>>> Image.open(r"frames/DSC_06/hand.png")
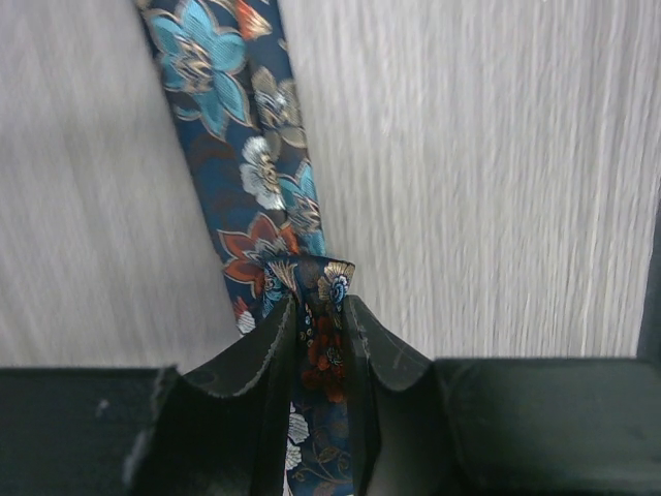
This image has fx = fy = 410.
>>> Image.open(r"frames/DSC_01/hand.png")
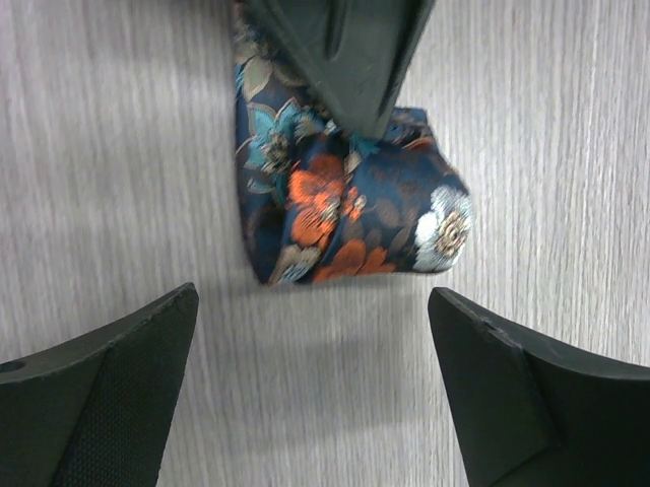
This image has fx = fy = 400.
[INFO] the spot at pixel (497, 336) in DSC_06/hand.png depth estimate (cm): 18
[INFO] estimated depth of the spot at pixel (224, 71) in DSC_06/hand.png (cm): 13
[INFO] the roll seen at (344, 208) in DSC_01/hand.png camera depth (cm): 12
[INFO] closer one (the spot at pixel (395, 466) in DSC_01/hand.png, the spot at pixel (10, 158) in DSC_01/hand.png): spot at pixel (10, 158) in DSC_01/hand.png
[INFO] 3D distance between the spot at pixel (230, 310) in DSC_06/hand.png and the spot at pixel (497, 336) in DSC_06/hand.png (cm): 12
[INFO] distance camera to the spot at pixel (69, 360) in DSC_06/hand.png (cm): 16
